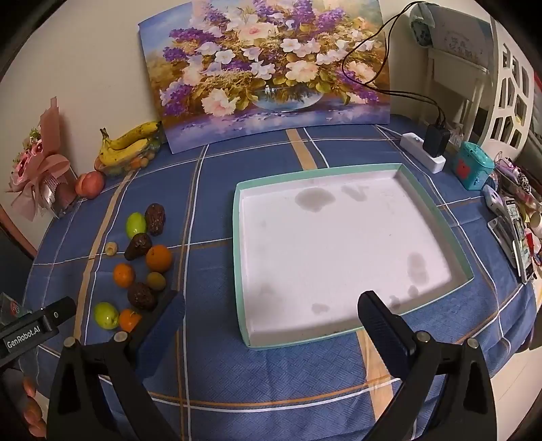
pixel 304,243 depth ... 10.5 in
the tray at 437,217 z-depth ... 9.4 in
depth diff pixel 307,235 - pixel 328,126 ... -7.3 in
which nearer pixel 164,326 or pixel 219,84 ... Pixel 164,326
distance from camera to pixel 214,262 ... 10.5 in
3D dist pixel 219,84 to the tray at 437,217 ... 19.8 in
